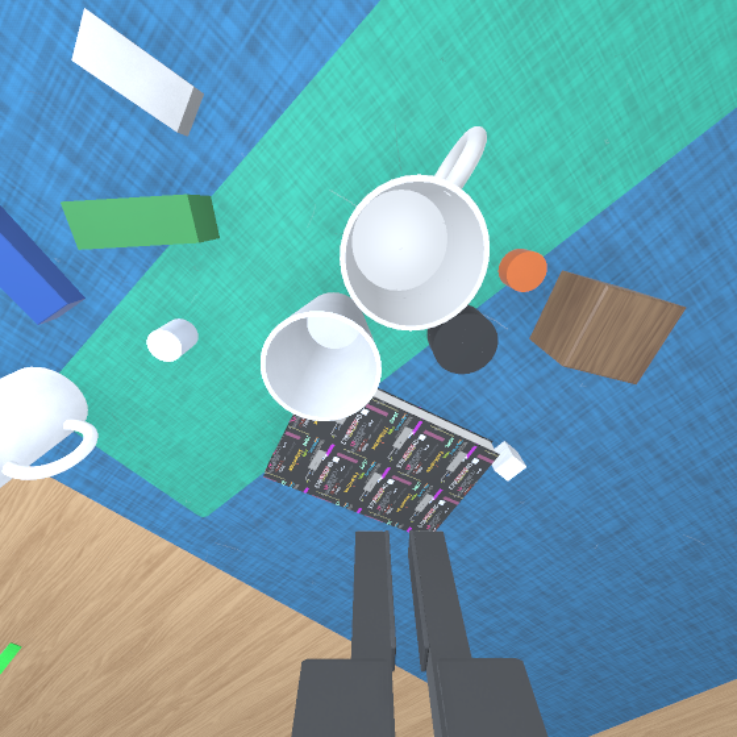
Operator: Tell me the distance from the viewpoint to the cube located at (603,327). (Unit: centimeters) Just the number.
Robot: 24.5
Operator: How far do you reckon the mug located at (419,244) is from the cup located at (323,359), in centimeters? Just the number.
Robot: 12.0
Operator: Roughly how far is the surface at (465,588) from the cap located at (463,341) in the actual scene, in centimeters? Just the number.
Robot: 36.0
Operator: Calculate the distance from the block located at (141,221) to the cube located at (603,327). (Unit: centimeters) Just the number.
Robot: 32.3
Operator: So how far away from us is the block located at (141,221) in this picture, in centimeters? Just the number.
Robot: 23.6
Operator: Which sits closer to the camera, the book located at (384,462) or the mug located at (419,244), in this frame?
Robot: mug
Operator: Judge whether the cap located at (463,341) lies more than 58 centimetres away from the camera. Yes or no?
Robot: no
